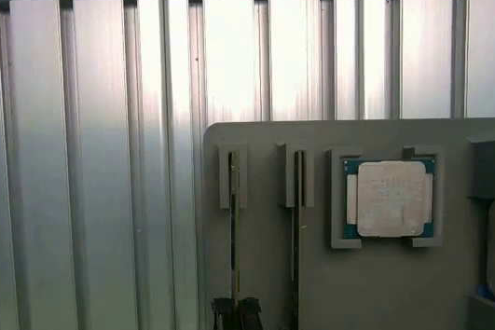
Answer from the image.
1. Is the square silver processor chip's width bigger than 80 millimetres?
No.
